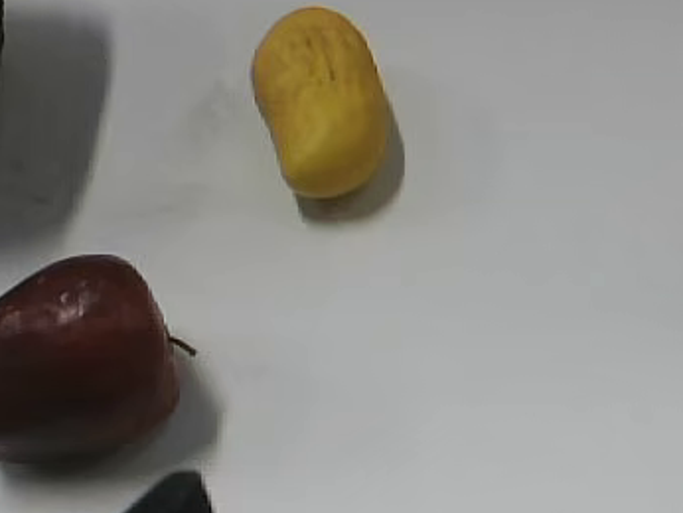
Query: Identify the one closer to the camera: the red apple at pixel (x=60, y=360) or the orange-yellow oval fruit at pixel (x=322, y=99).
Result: red apple
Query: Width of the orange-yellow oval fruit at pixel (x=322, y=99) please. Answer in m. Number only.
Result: 0.060
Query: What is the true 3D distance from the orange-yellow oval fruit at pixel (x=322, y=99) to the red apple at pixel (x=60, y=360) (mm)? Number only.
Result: 188
